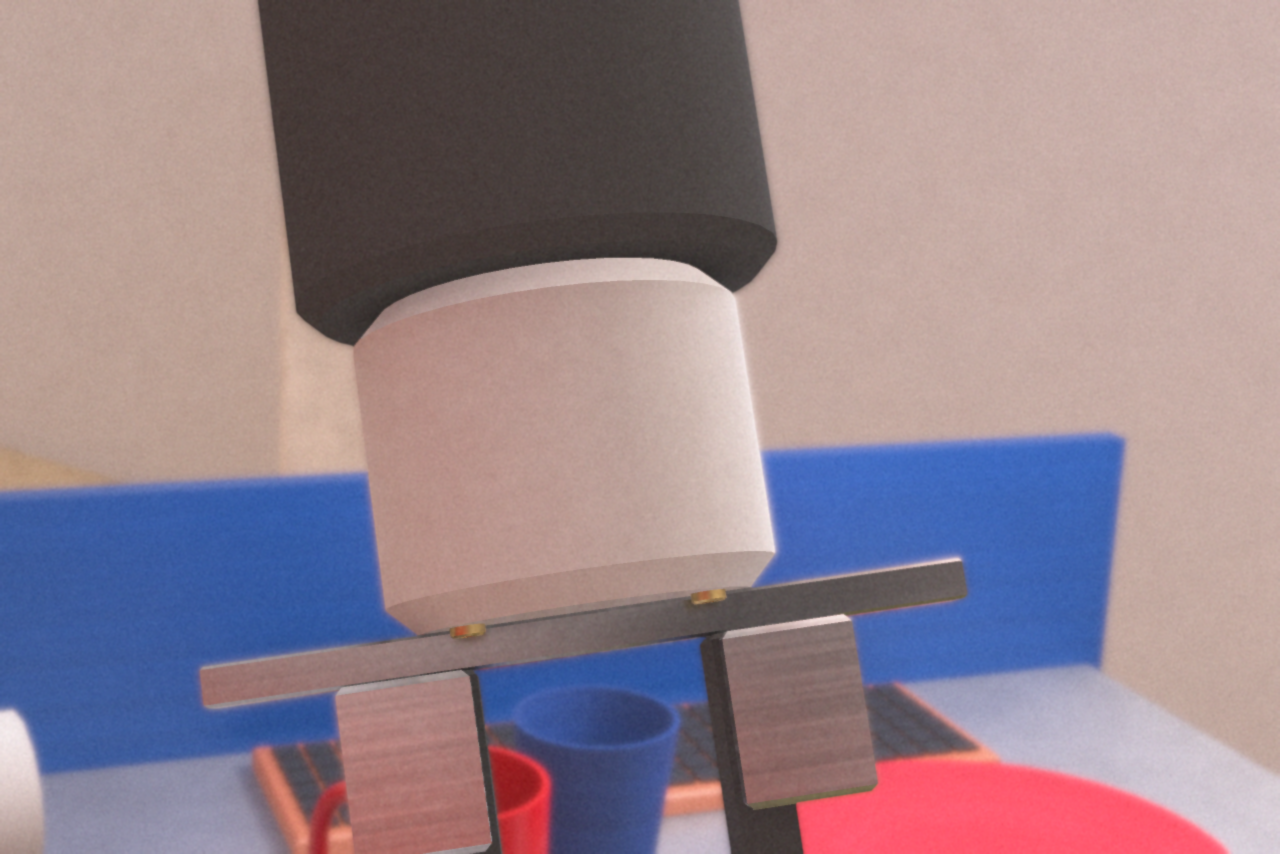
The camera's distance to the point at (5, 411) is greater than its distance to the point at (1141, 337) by 1.7 m.
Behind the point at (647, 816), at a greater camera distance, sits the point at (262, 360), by 3.2 m.
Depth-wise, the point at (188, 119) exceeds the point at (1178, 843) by 3.1 m.
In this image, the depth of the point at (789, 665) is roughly 0.3 m.
